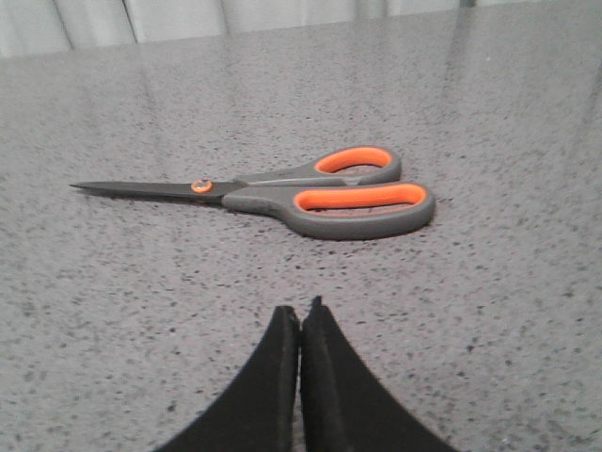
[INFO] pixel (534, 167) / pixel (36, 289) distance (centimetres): 25.5
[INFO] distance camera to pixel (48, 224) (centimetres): 24.5
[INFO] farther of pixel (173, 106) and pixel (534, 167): pixel (173, 106)
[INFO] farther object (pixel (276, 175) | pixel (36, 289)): pixel (276, 175)
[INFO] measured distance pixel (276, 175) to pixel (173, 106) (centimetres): 15.4
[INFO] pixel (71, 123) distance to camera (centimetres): 35.8
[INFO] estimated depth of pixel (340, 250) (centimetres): 21.0
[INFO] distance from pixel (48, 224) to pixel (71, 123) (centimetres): 14.1
